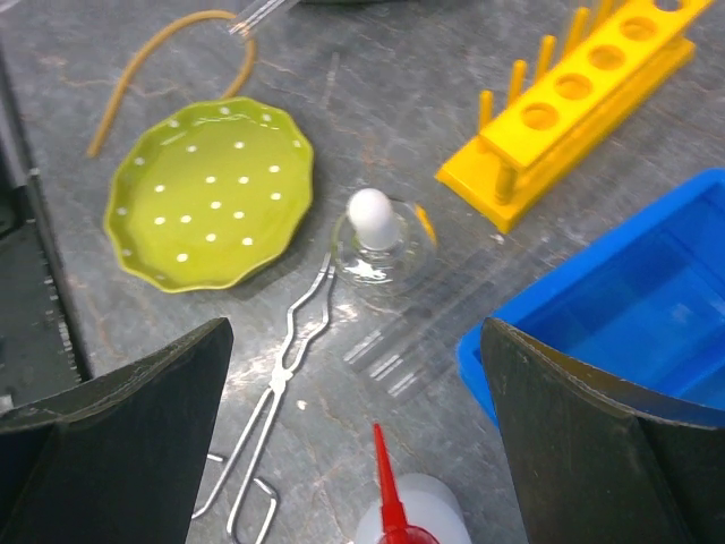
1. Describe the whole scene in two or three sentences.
Two dark gripper fingers reach in from the bottom corners over a grey, marbled surface. A green plate with white dots and a pair of metal tongs lie on the left, while a yellow peg rack and a blue tray are on the right. Near the middle is a clear glass item with a white top, and a bottle with a red pointed tip stands at the bottom.
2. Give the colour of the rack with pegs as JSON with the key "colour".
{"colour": "yellow"}
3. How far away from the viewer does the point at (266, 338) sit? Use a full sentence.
The camera sees the point at (266, 338) at a depth of 360 mm.
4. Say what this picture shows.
A gripper hovers over a grey surface holding lab items, including a yellow rack, metal tongs, a blue tray and a red-tipped bottle, along with a green plate with white dots.
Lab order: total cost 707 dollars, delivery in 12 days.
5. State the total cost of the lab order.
The total cost of the lab order is 707 dollars.
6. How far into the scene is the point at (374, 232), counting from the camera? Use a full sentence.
The distance from the camera to the point at (374, 232) is 279 mm.
